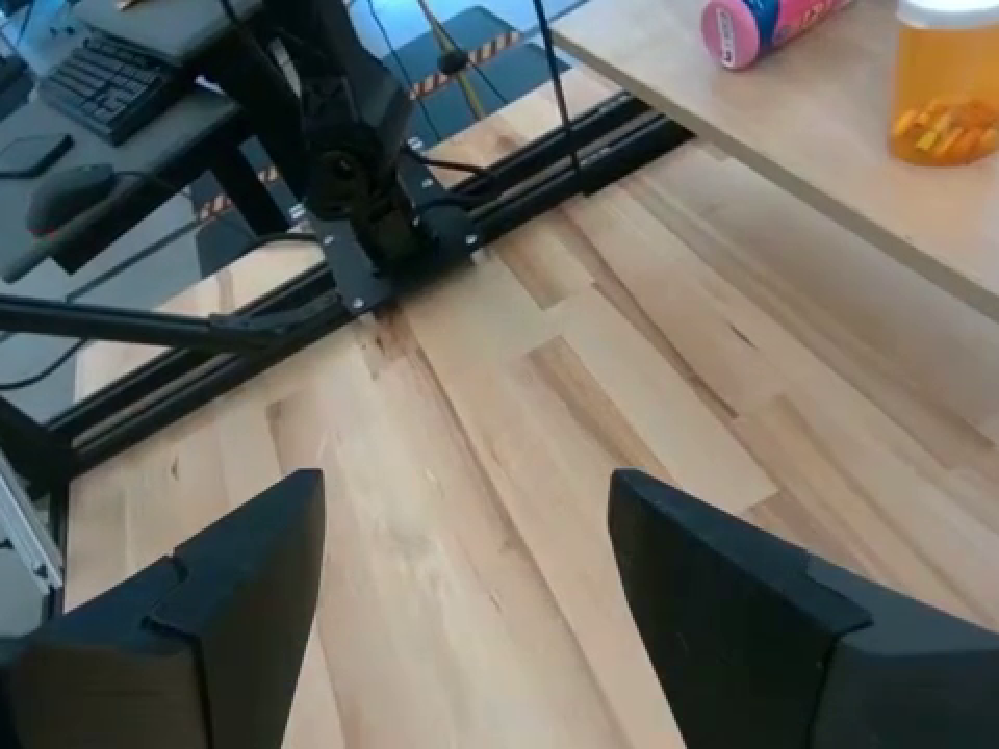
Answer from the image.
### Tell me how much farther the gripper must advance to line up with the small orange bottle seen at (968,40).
16.4 cm

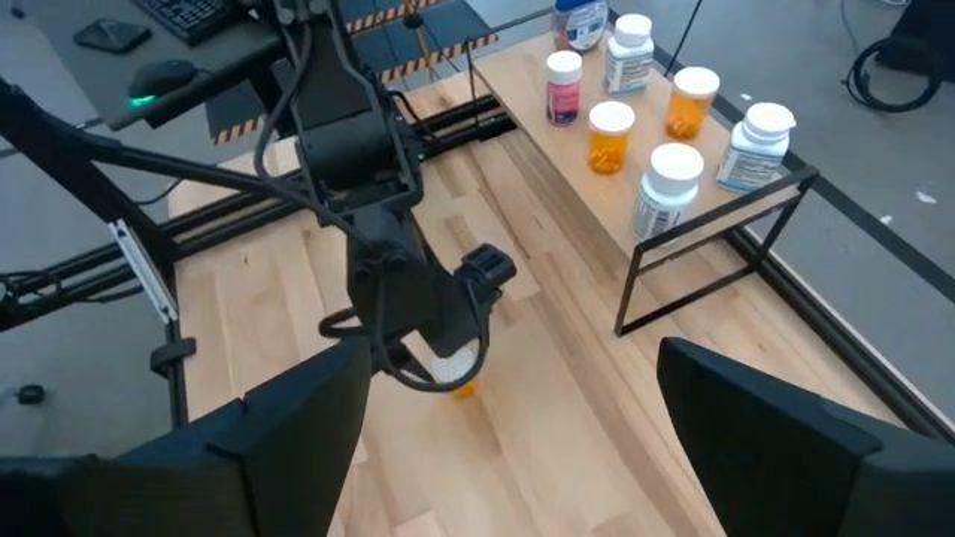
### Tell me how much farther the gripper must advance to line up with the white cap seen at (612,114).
42.5 cm

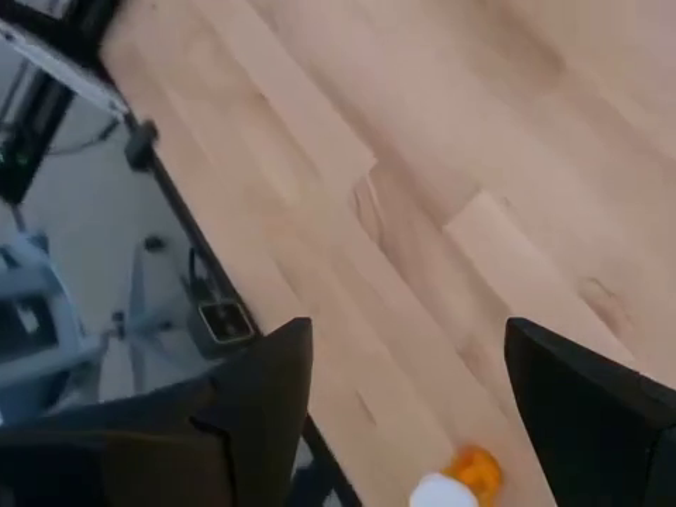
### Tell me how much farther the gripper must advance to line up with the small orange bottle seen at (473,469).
14.6 cm

